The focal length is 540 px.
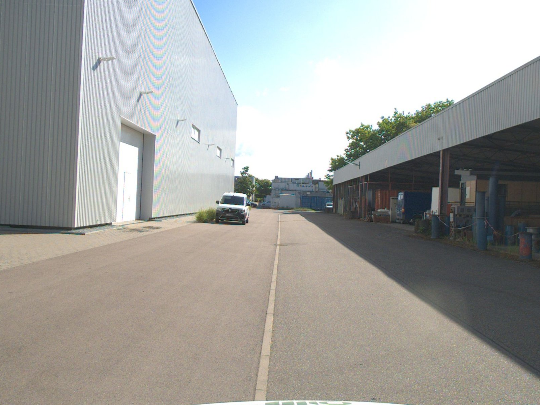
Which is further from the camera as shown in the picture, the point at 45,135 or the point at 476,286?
the point at 45,135

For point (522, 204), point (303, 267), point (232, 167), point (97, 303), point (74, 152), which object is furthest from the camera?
point (232, 167)

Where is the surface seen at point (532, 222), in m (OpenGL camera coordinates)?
(10.14, -0.75, -20.89)

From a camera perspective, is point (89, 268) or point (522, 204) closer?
point (89, 268)

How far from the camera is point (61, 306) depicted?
23.2ft

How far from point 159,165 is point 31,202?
12332 mm

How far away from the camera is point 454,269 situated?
12693 millimetres

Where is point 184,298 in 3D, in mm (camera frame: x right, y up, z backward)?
(-1275, -1363, -8121)

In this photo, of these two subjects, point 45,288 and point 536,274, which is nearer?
point 45,288

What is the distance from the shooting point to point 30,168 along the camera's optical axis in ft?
60.4

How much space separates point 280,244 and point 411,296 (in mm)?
11423

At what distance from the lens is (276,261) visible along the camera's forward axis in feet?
46.8

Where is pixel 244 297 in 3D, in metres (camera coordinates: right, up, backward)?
(-0.40, -1.41, -8.52)

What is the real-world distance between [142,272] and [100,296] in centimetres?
252

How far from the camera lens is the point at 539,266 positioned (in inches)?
535

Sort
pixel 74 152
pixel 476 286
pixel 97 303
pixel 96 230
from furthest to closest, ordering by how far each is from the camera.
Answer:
pixel 96 230 > pixel 74 152 > pixel 476 286 > pixel 97 303

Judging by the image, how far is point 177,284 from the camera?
369 inches

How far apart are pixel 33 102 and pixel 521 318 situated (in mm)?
16496

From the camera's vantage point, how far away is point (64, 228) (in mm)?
18655

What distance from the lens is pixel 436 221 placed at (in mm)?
23724

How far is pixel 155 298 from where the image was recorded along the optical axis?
8.02 metres

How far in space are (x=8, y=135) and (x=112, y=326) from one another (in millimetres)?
14441

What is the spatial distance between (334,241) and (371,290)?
11.6 meters
